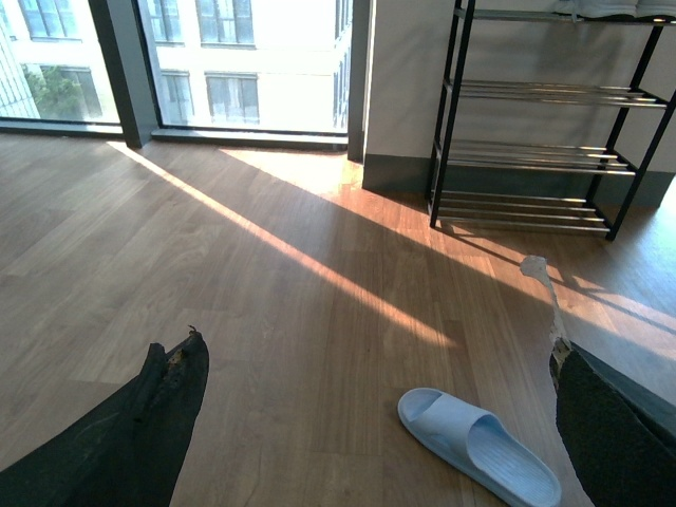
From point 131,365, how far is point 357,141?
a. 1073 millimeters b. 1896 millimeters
a. 1073 millimeters
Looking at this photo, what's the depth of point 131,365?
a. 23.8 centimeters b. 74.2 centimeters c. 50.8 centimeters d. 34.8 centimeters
b. 74.2 centimeters
